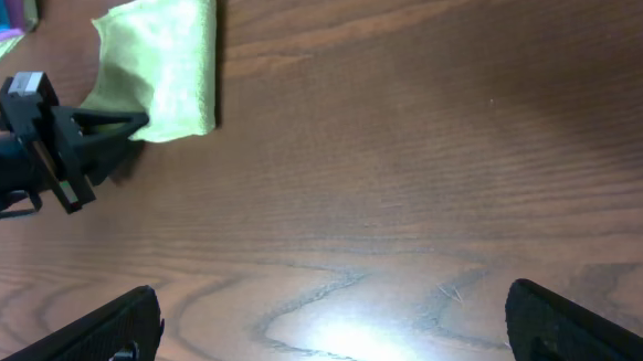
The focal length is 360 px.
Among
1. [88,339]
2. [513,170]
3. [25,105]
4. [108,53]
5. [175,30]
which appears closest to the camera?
[88,339]

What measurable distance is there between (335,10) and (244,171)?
0.157 metres

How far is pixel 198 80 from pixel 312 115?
111 mm

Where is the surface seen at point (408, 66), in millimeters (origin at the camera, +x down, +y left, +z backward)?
(-85, -65, -266)

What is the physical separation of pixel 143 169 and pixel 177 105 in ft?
0.302

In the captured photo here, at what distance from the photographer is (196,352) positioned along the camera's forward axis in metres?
0.321

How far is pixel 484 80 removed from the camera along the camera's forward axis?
243mm

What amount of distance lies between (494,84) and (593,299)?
14.6cm

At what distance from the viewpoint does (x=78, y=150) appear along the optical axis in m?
0.302

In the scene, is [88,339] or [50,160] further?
[50,160]

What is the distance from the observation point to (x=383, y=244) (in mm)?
261

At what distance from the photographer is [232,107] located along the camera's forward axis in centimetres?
33.1

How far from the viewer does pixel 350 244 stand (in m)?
0.271

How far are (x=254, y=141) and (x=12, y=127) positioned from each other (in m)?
0.183

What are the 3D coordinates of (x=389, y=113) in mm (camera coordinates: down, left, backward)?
(-51, -51, -269)

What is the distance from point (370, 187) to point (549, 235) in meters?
0.119

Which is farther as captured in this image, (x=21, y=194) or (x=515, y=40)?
(x=21, y=194)

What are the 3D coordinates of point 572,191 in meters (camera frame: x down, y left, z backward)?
(0.007, -0.154, -0.216)

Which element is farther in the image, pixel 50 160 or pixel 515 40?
pixel 50 160

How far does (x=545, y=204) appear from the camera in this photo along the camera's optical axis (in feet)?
0.725

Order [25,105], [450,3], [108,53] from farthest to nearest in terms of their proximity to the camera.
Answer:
[108,53], [25,105], [450,3]

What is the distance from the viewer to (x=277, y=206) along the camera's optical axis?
0.300 m

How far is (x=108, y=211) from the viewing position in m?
0.387
